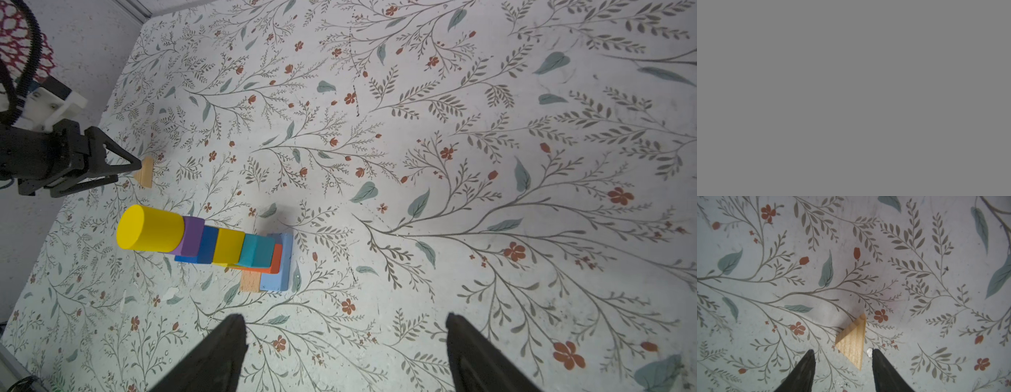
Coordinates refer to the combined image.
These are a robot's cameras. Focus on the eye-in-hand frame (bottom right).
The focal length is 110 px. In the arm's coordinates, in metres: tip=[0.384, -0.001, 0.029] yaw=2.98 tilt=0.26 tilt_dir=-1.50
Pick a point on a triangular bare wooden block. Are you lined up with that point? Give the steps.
Triangular bare wooden block: pixel (852, 342)
Spot straight below the gripper: (844, 345)
Error right in the image ≈ 0.008 m
Error up in the image ≈ 0.003 m
Image right, in the arm's axes = (cos(yaw), sin(yaw)) = (cos(2.98), sin(2.98)) = (-0.987, 0.161)
Image up, in the arm's axes = (-sin(yaw), cos(yaw)) = (-0.161, -0.987)
Move = error right · image right + error up · image up = 0.008 · (-0.987, 0.161) + 0.003 · (-0.161, -0.987) = (-0.008, -0.002) m
New position = tip + move = (0.384, -0.001) + (-0.008, -0.002) = (0.376, -0.003) m
Length of the move = √((-0.008)² + (-0.002)²) = 0.008 m
Lined up (within 0.02 m)? 0.008 < 0.02, so yes
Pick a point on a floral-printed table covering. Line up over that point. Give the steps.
Floral-printed table covering: pixel (917, 297)
Spot straight below the gripper: (844, 345)
Error right in the image ≈ 0.071 m
Error up in the image ≈ 0.042 m
Image right, in the arm's axes = (cos(yaw), sin(yaw)) = (cos(2.98), sin(2.98)) = (-0.987, 0.161)
Image up, in the arm's axes = (-sin(yaw), cos(yaw)) = (-0.161, -0.987)
Move = error right · image right + error up · image up = 0.071 · (-0.987, 0.161) + 0.042 · (-0.161, -0.987) = (-0.077, -0.030) m
New position = tip + move = (0.384, -0.001) + (-0.077, -0.030) = (0.307, -0.031) m
Length of the move = √((-0.077)² + (-0.030)²) = 0.083 m
Already lined up (within 0.02 m)? 0.083 ≥ 0.02, so no
